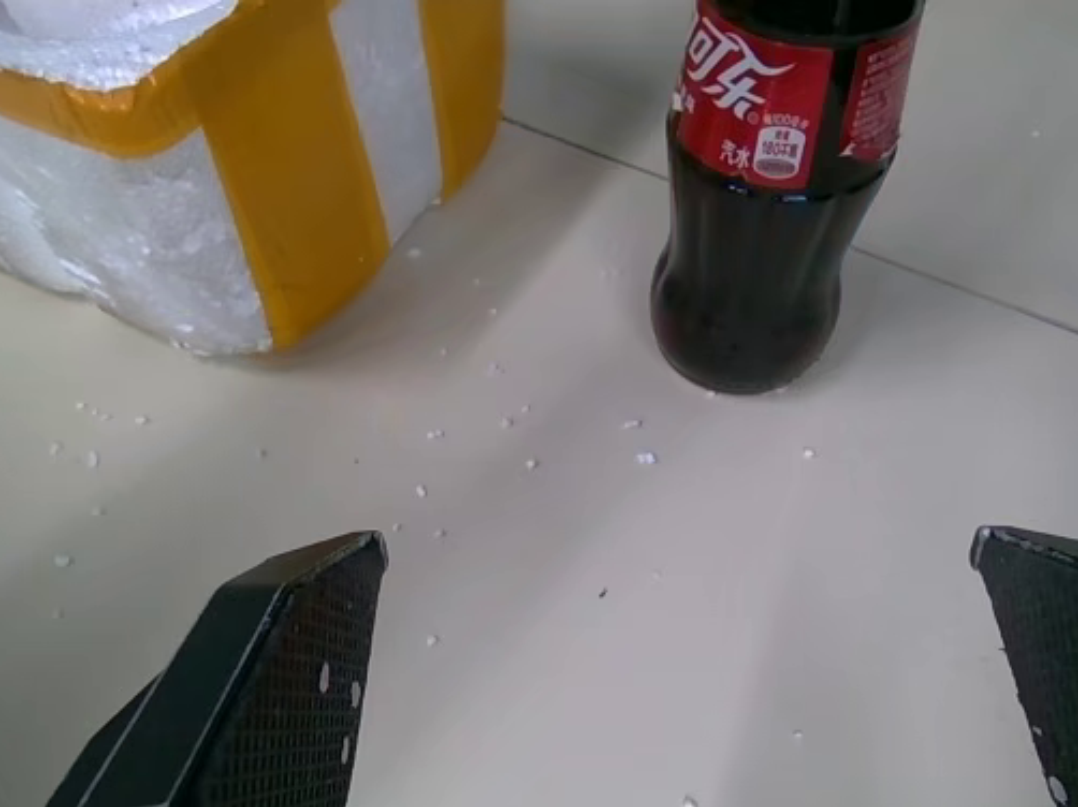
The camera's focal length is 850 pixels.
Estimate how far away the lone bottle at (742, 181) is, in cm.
21.7
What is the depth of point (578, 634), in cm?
23.0
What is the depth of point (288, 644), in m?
0.073
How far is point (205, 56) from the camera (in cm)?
19.1
